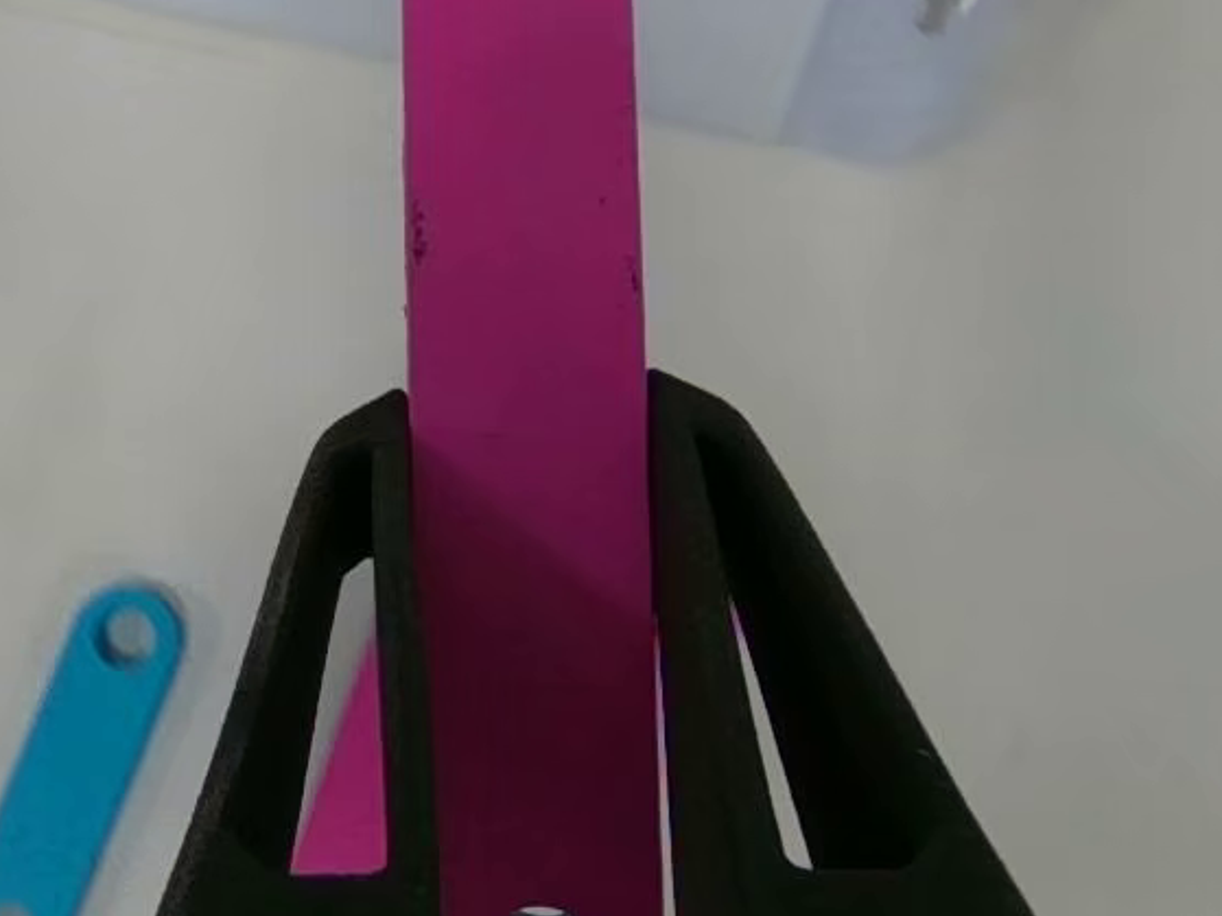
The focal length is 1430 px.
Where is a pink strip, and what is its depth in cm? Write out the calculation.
Pixel: (525, 311)
Edge pixels: (409, 390), (642, 382)
Span in pixels = sqrt((642 - 409)**2 + (390 - 382)**2) = 233 px
Physical span ~ 1.9 cm
Depth = focal length * physical span / span in pixels = 1430 * 1.9 / 233 = 11.7 cm
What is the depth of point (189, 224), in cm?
26.5
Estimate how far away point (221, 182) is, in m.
0.268
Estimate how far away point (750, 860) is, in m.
0.084
